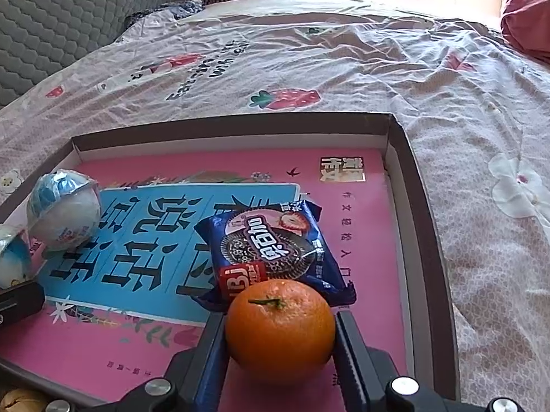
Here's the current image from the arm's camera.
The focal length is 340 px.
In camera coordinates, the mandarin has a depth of 3.9 inches.
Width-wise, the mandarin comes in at 1.4 inches.
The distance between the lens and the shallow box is 5.3 inches.
